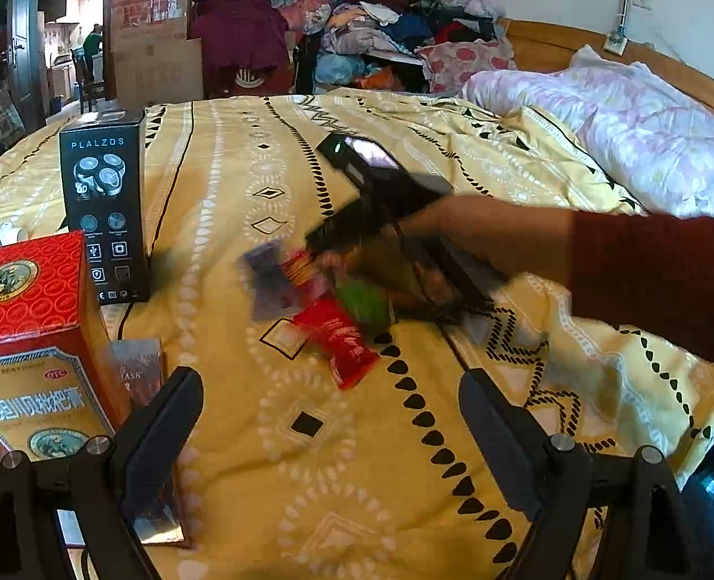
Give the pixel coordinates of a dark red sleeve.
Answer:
(677, 285)

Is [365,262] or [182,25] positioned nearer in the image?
[365,262]

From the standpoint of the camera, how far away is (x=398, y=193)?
289 mm

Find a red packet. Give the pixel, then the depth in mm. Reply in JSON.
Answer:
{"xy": [341, 347], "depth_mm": 289}

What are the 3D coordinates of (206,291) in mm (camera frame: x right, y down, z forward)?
(-151, 2, 329)

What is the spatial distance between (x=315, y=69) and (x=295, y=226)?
4.702ft

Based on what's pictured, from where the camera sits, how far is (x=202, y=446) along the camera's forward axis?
0.699ft

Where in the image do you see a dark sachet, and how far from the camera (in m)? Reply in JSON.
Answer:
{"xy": [148, 381], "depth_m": 0.230}

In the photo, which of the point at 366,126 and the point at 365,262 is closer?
the point at 365,262

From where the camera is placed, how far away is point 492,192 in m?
0.628

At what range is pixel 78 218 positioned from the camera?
0.232m

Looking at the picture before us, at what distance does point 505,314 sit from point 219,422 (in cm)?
31.0

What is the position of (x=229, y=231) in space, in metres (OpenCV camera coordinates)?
(-0.161, -0.074, 0.419)

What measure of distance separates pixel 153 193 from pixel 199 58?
46.43 inches

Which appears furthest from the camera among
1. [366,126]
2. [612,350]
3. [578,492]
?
[366,126]

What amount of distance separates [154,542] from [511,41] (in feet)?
5.838

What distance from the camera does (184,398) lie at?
0.296ft

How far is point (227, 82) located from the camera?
4.299 ft

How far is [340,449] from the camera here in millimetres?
232

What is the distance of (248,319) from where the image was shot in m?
0.314

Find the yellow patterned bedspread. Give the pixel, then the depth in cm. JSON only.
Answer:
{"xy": [336, 467], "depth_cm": 22.0}
